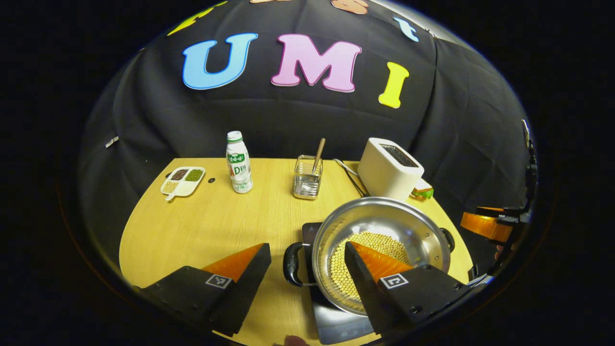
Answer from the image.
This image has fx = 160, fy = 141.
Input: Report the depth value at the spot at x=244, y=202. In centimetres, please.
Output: 41.6 cm
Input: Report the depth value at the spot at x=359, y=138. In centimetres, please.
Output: 73.2 cm
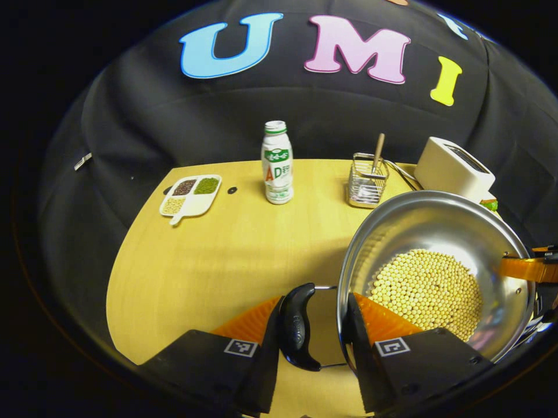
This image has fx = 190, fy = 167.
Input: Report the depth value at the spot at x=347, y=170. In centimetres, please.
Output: 52.5 cm
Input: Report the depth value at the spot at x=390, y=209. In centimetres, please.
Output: 16.7 cm
